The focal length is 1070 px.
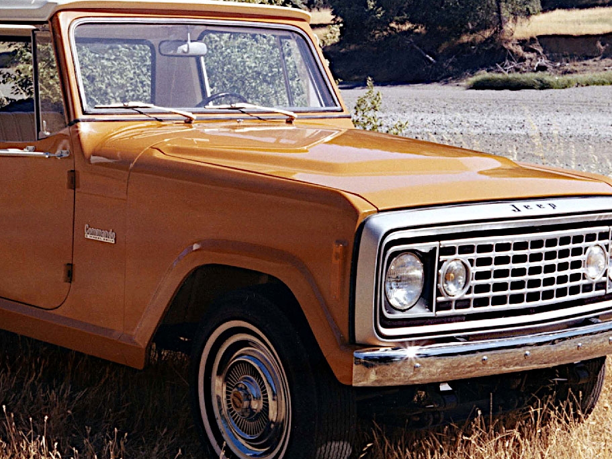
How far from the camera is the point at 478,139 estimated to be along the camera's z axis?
19442 mm

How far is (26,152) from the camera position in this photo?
15.2ft

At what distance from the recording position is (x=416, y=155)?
4.38m

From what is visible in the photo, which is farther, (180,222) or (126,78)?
(126,78)

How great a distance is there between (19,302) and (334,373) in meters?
1.79

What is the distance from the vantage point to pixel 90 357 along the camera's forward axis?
223 inches

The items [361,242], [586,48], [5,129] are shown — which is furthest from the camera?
[586,48]

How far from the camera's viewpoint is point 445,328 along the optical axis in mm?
3739

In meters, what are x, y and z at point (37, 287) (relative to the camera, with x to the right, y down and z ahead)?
(-1.19, 0.26, 4.68)

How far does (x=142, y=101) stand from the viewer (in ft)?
16.1

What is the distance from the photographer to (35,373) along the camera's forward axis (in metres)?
5.45

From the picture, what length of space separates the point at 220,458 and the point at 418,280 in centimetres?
109

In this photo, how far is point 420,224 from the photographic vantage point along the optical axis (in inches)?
141

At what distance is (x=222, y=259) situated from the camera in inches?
153

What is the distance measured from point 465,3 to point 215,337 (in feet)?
134

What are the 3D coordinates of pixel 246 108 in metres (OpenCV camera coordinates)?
(-0.29, -0.58, 5.15)

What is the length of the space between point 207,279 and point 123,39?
4.49 feet

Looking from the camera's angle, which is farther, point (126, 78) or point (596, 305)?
point (126, 78)

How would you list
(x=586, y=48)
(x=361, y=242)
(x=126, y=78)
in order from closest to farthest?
1. (x=361, y=242)
2. (x=126, y=78)
3. (x=586, y=48)

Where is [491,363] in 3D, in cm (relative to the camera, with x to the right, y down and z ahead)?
(63, 45, 372)

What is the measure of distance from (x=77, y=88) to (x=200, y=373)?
1.42 meters

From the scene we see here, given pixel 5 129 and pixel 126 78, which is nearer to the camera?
pixel 126 78

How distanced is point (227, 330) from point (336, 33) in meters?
8.65
